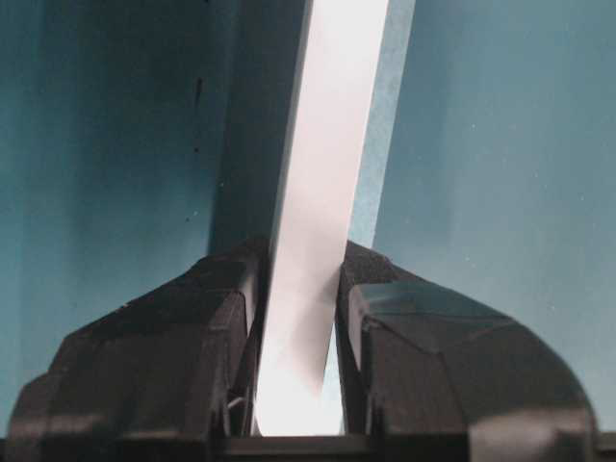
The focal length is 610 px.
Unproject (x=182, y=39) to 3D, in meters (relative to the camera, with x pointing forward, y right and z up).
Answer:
(0.148, -0.028, 0.045)

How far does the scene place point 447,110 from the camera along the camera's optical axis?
6.18 inches

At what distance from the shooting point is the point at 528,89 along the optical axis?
0.157 m

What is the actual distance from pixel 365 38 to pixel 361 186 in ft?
0.160

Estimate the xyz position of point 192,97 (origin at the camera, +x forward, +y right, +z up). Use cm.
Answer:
(15.1, -2.6, 3.2)

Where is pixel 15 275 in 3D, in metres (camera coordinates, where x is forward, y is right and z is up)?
(0.158, -0.073, -0.013)

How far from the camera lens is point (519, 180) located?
0.163 metres

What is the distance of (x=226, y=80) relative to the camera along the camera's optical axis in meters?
0.150

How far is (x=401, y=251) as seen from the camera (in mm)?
167

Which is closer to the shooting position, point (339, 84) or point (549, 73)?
point (339, 84)

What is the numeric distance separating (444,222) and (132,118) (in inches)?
3.36

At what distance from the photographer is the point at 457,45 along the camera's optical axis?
15.2 centimetres

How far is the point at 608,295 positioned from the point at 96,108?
148mm

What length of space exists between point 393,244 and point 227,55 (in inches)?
2.59

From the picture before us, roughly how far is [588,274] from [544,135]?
43mm

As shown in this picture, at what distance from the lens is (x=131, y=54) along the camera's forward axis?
14.7 cm

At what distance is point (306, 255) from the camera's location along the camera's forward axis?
0.126 metres

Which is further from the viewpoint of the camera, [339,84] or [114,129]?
[114,129]

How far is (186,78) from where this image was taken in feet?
0.492

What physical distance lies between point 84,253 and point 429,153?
3.67 inches
